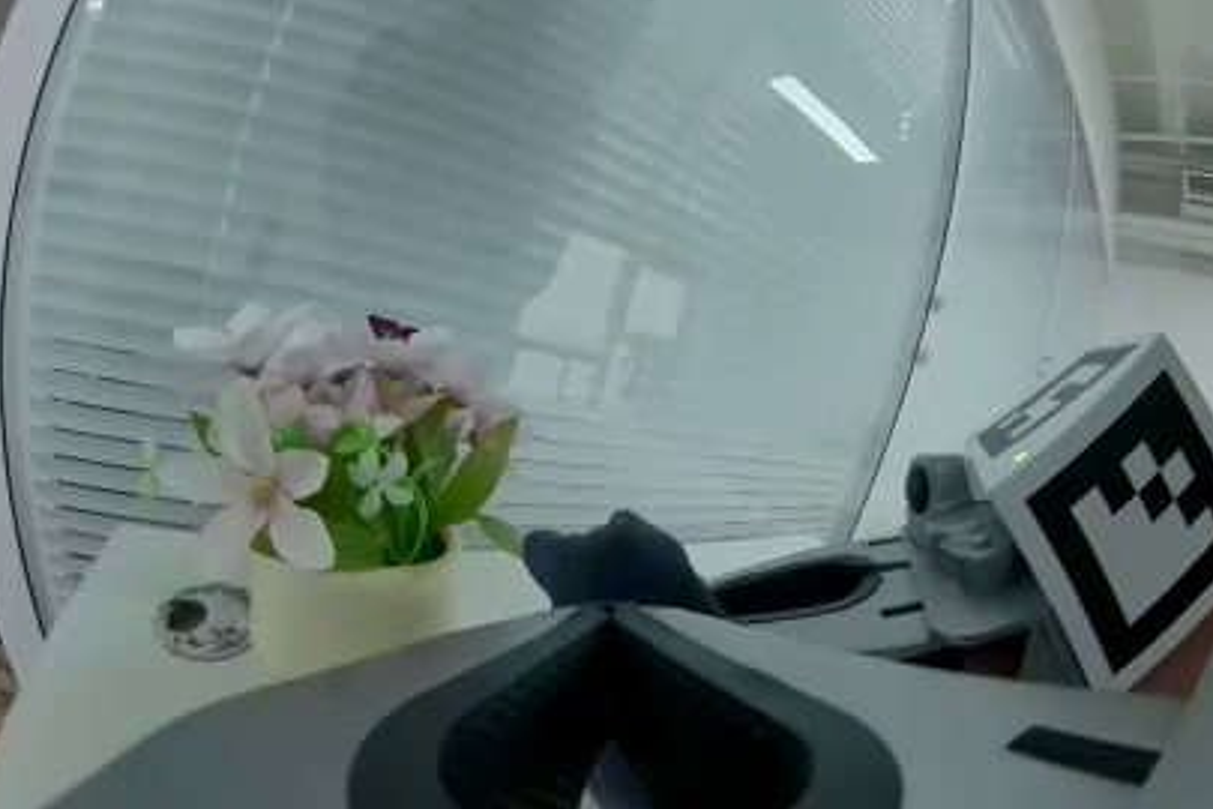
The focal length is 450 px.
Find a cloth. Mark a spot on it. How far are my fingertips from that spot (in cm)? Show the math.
Where the fingertips would meet: pixel (638, 593), depth ≈ 11.0 cm
Cloth: pixel (624, 555), depth ≈ 13.5 cm
Ahead = object depth − fingertip depth = 13.5 − 11.0 = 2.5 cm
Right of the fingertips ≈ -0.3 cm
Down from the fingertips ≈ 0.0 cm
Distance = √(ahead² + right² + down²) = √(2.5² + (-0.3)² + 0.0²) = 2.5 cm
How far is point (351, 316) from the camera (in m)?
0.313
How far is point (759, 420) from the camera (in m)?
0.550
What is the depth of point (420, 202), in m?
0.316
